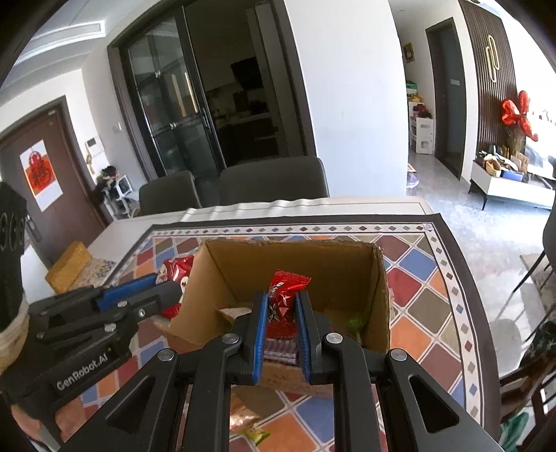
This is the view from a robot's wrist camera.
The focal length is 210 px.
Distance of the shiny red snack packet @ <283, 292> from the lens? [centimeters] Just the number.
11.7
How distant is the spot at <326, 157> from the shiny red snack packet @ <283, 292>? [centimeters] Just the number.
130.1
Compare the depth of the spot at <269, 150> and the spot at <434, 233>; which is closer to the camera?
spot at <434, 233>
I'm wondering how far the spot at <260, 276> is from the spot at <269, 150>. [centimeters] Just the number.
327.1
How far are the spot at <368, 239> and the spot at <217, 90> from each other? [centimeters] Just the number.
366.8
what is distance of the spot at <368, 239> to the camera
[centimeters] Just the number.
44.5
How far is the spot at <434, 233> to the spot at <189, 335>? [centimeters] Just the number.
52.6
